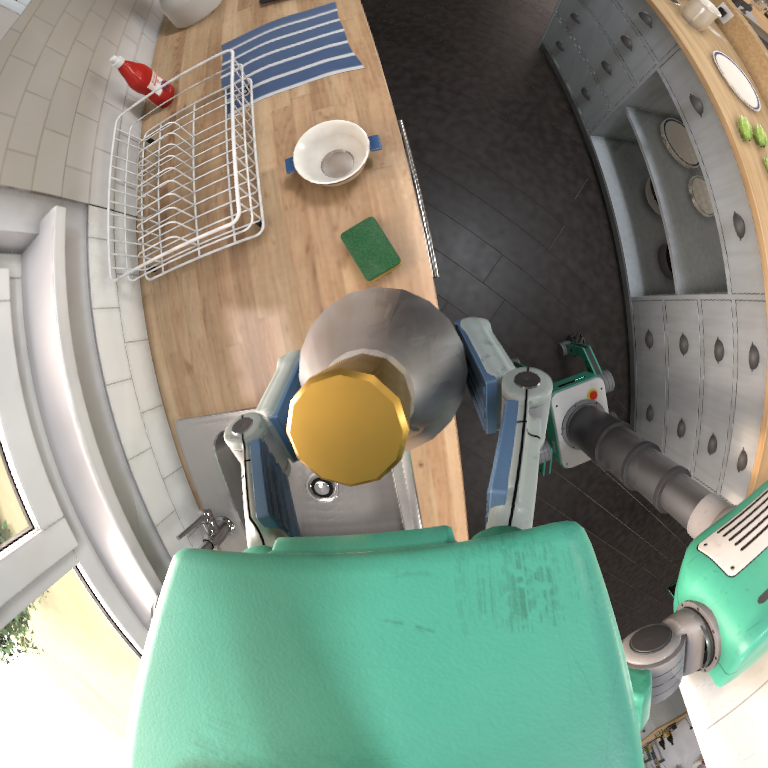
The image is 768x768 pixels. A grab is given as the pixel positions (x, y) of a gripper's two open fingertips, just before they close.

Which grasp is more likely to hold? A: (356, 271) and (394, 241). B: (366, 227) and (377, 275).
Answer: A

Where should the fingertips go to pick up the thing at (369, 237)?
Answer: [[350, 264], [393, 237]]

